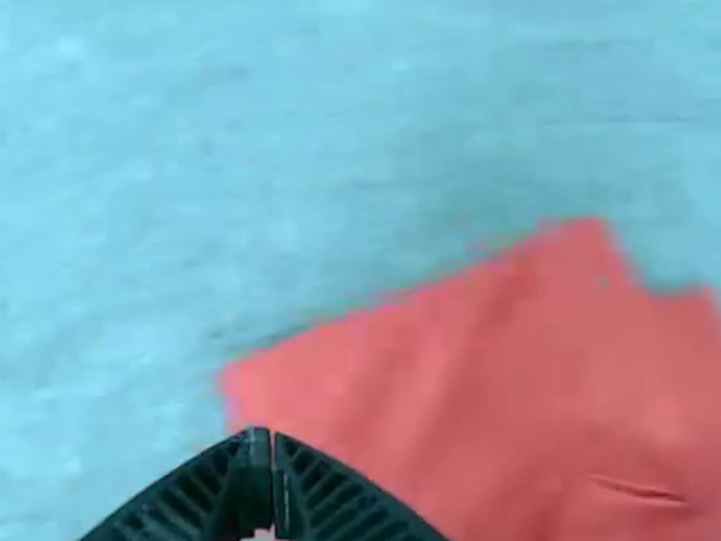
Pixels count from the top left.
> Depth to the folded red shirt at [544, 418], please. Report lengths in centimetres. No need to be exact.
25 centimetres.
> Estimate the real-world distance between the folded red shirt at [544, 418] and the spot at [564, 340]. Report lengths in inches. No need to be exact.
1 inch.
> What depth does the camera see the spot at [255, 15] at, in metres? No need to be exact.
0.25 metres.
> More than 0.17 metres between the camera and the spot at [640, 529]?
Yes.
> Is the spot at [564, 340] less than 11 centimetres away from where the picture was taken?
No.
